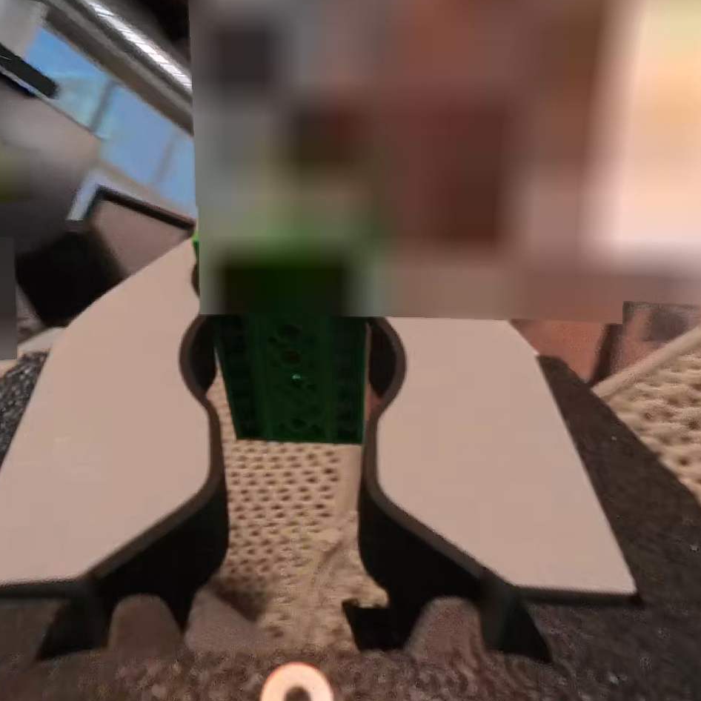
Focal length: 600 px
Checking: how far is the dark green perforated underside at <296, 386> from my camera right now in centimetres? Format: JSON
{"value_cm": 13.4}

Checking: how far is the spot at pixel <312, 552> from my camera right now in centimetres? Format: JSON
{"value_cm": 37.0}

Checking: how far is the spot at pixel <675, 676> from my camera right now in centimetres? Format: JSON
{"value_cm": 6.2}

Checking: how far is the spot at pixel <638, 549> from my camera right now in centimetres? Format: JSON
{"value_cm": 7.2}

